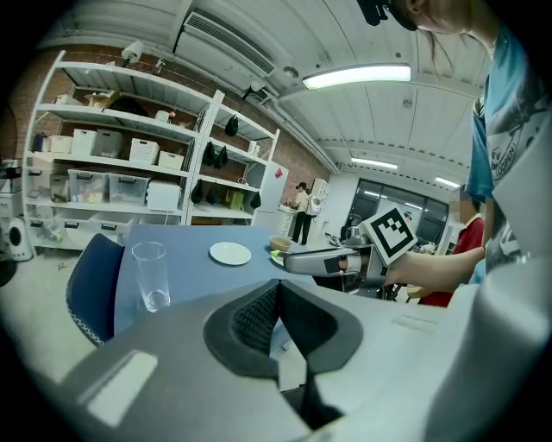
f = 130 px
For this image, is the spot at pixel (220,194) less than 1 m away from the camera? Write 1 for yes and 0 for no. 0
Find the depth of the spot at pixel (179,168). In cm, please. I'd estimate 111 cm.
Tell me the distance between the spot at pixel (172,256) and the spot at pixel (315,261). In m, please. Best guess: 0.42 m.
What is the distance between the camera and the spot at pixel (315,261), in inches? Around 7 in.
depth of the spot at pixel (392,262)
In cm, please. The depth is 15 cm.
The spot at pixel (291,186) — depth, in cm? Estimated at 349 cm.
